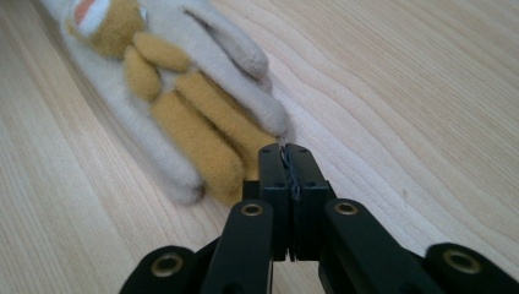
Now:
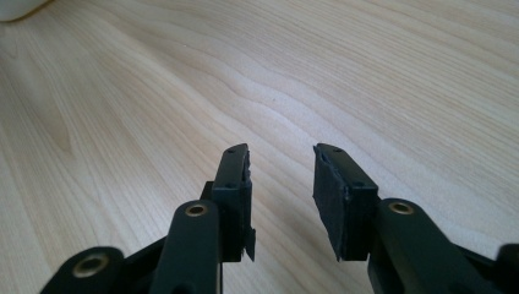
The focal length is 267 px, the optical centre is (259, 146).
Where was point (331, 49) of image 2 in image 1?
[390, 52]
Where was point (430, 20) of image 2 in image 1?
[480, 42]
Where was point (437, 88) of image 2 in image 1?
[481, 108]
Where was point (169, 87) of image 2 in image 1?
hidden
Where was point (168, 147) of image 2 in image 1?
hidden
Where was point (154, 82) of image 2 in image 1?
hidden
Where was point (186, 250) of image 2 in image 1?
on the gripper
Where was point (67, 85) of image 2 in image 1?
hidden
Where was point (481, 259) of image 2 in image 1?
on the gripper
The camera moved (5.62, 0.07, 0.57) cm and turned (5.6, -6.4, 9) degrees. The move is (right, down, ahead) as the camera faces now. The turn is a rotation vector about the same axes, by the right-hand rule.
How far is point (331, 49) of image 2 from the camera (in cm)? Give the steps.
Match in image 1: (390, 52)
Lens distortion: small
Corrected for the turn = (390, 52) rotated by (-5.6, 6.4, -9) degrees = (409, 54)
Parallax in x = 409 - 331 = 78 px
Pixels from centre = 409 - 259 = 150 px
Depth = (focal length * move right - pixels from centre * move ahead) / parallax = (267 * 5.62 - 150 * 0.57) / 78 = (1500.54 - 85.5) / 78 = 1415.04 / 78 = 18.1 cm
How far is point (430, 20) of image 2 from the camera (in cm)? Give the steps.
Match in image 1: (480, 42)
Lens distortion: small
Corrected for the turn = (480, 42) rotated by (-5.6, 6.4, -9) degrees = (506, 25)
Parallax in x = 506 - 430 = 76 px
Pixels from centre = 506 - 259 = 247 px
Depth = (focal length * move right - pixels from centre * move ahead) / parallax = (267 * 5.62 - 247 * 0.57) / 76 = (1500.54 - 140.79) / 76 = 1359.75 / 76 = 17.9 cm
